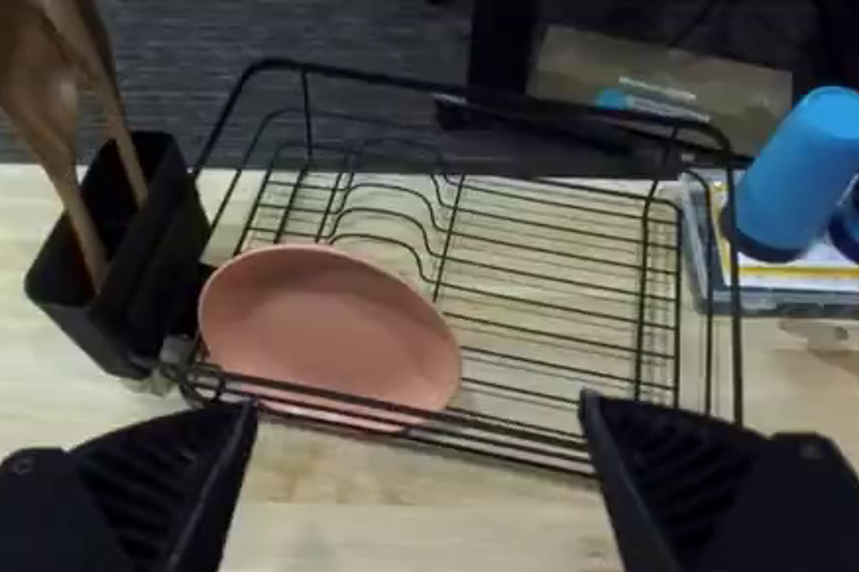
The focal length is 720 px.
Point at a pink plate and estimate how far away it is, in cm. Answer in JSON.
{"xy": [313, 321], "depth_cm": 47.6}
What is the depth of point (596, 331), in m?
0.582
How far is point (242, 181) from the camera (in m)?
0.661
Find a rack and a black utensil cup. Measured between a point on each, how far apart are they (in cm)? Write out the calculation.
Rack: pixel (545, 256), depth ≈ 62.2 cm
Black utensil cup: pixel (116, 321), depth ≈ 46.3 cm
Gap across the image ≈ 31.2 cm
Depth gap = 62.2 - 46.3 = 15.9 cm
Total distance = √(gap across the image² + depth gap²) = √(31.2² + 15.9²) = 35.0 cm
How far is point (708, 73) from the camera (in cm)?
187.4
